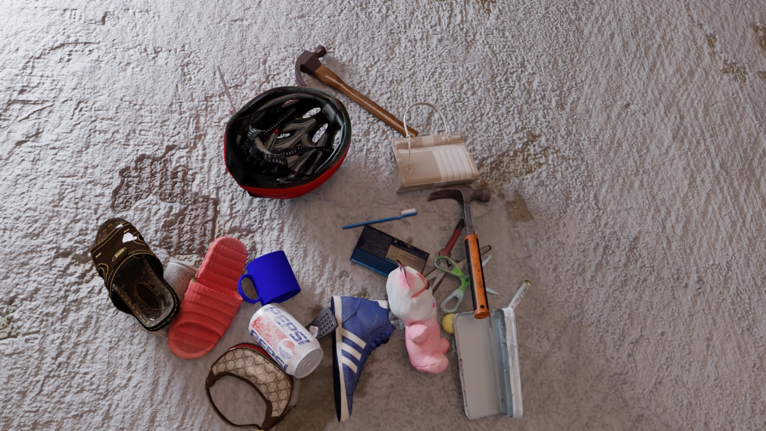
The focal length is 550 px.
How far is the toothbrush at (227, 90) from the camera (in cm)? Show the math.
Opposite edges: (218, 66), (234, 113)
Physical span parallel to the image plane ≈ 10.2 cm
Apparent span = √((234 - 218)² + (113 - 66)²) = 50 px
Depth = focal length · physical span / apparent span = 550 · 10.2 / 50 = 112.2 cm
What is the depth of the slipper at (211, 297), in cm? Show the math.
Opposite edges: (240, 241), (182, 358)
Physical span parallel to the image plane ≈ 24.4 cm
Apparent span = √((240 - 182)² + (358 - 241)²) = 131 px
Depth = focal length · physical span / apparent span = 550 · 24.4 / 131 = 102.4 cm
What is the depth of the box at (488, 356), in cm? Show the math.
Opposite edges: (501, 308), (510, 417)
Physical span parallel to the image plane ≈ 21.2 cm
Apparent span = √((510 - 501)² + (417 - 308)²) = 109 px
Depth = focal length · physical span / apparent span = 550 · 21.2 / 109 = 107.0 cm
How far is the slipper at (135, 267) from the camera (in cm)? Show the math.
Opposite edges: (106, 220), (159, 329)
Physical span parallel to the image plane ≈ 21.8 cm
Apparent span = √((159 - 106)² + (329 - 220)²) = 121 px
Depth = focal length · physical span / apparent span = 550 · 21.8 / 121 = 99.1 cm
